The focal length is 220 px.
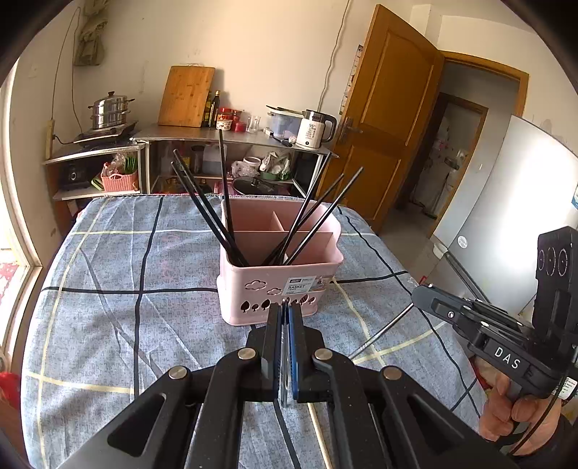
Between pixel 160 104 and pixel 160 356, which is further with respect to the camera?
pixel 160 104

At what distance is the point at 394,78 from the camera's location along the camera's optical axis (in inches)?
40.81

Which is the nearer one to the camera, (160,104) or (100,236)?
(100,236)

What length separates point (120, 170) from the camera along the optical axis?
907mm

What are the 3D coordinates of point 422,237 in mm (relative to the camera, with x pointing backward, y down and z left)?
(-2514, -191, -1779)

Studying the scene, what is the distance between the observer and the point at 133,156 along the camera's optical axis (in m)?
0.926

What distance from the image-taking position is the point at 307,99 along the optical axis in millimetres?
1361

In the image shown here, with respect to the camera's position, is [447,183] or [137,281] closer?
[137,281]

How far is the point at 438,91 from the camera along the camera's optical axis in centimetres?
114.4

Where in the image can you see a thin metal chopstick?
(382, 332)

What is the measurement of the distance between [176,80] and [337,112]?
4.035ft

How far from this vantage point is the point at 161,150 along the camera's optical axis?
1.164 m

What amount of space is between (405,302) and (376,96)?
4.615 feet

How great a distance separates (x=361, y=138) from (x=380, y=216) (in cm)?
81.1

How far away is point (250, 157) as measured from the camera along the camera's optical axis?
151.5 cm

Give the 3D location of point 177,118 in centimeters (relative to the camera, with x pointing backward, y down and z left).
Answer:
(-112.7, -87.6, 71.3)

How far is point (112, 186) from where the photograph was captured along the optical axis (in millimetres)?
909

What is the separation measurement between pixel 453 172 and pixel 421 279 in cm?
257.4
